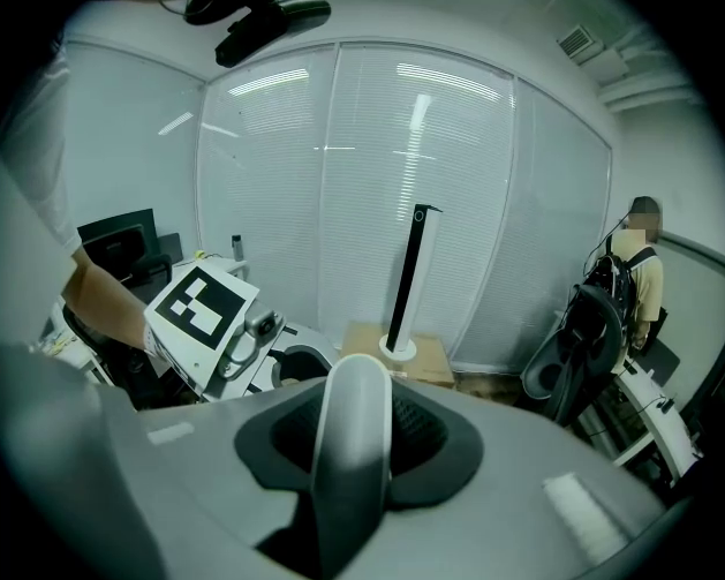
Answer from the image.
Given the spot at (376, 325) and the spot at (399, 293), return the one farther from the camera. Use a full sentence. Comparing the spot at (399, 293) and the spot at (376, 325), the more distant object is the spot at (376, 325).
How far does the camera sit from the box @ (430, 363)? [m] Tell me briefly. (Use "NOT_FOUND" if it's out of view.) The box @ (430, 363) lies at roughly 1.000 m from the camera.
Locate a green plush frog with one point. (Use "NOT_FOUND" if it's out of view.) NOT_FOUND
